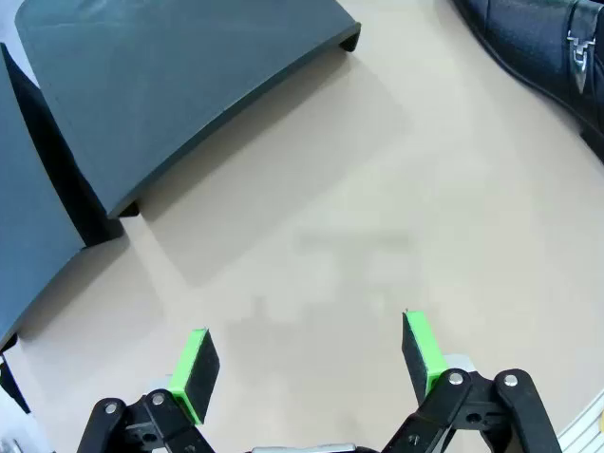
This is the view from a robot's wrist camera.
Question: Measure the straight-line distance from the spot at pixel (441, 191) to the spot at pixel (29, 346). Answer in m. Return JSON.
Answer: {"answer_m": 0.438}

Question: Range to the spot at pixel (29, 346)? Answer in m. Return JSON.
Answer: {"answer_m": 0.282}

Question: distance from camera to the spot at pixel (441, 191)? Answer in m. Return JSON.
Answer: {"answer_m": 0.237}

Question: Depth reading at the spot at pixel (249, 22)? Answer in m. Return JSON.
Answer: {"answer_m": 0.198}

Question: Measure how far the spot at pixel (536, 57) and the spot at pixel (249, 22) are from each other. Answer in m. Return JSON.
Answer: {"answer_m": 0.217}

